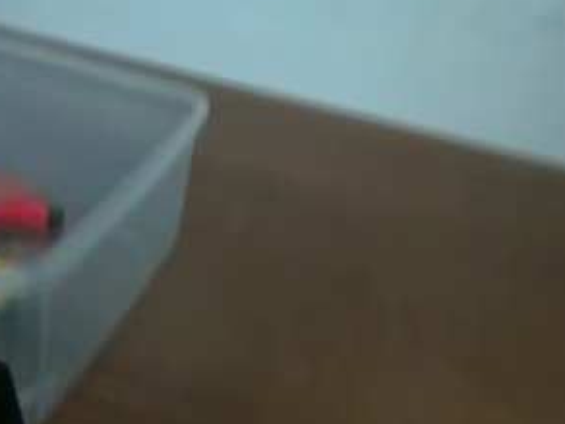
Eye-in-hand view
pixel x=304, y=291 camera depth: 15 inches
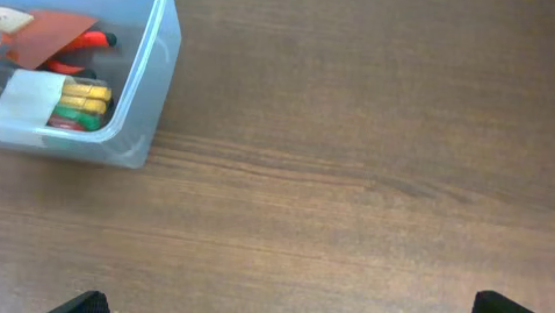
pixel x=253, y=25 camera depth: 17 inches
